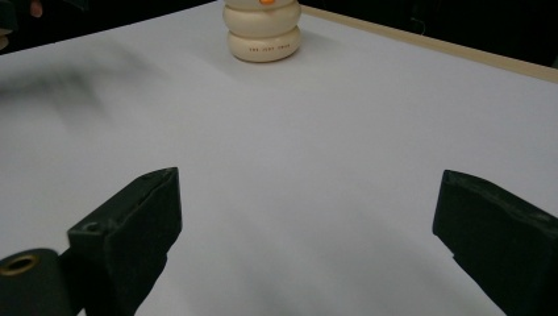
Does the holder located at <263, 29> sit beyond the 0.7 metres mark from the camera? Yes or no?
No.
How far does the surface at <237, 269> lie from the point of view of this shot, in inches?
6.9 inches.
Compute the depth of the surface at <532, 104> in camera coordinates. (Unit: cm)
28.2 centimetres.
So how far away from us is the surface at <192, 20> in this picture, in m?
0.530 metres.
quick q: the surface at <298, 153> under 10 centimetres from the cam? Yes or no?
No.
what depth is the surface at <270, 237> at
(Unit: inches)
7.5 inches.
